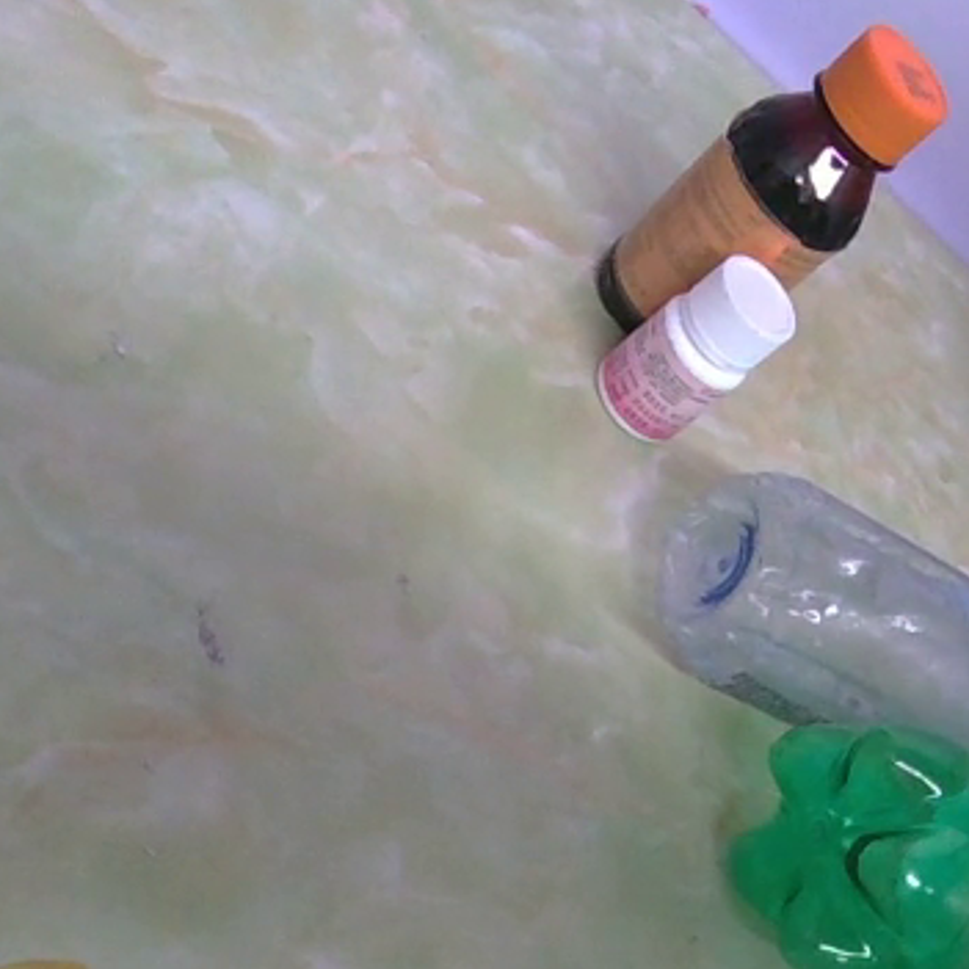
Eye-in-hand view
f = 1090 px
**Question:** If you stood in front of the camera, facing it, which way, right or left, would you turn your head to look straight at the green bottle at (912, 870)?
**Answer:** left

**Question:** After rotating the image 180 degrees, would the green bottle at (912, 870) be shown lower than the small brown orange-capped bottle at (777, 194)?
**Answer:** no

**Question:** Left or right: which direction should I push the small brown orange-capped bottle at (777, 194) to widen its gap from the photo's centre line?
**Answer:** right

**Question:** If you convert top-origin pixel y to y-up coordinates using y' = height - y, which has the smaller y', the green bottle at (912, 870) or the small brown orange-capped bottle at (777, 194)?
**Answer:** the green bottle

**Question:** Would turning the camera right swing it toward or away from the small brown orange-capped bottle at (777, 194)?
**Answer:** toward

